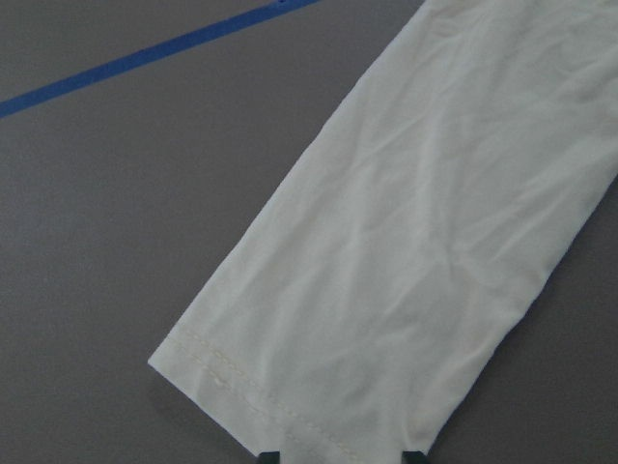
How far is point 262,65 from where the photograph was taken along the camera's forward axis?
0.221 metres

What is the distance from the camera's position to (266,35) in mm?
227

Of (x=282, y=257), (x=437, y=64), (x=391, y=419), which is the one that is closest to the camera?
(x=391, y=419)

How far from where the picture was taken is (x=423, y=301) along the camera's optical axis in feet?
0.572

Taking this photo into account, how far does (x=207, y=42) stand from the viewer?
23.0 cm

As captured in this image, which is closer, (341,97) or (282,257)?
(282,257)

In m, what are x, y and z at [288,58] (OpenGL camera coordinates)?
(-0.010, 0.087, -0.221)

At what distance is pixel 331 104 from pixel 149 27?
0.111 meters

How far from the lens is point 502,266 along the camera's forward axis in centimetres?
17.4

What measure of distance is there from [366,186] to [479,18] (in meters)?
0.102

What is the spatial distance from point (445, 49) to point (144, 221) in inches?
6.28

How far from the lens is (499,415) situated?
0.521ft

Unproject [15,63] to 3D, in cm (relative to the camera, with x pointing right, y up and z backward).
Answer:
(-15.8, 9.2, -24.0)

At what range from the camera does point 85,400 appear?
6.96 inches

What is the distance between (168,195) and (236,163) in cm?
3.4

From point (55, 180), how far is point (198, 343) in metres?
0.110

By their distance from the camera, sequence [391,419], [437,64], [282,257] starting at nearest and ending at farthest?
[391,419], [282,257], [437,64]

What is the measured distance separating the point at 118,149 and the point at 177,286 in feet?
0.251

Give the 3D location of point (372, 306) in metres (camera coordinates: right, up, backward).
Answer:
(0.024, -0.028, -0.175)

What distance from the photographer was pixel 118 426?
17.2 cm

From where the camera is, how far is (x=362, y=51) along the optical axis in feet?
0.714

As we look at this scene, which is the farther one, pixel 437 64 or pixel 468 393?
pixel 437 64
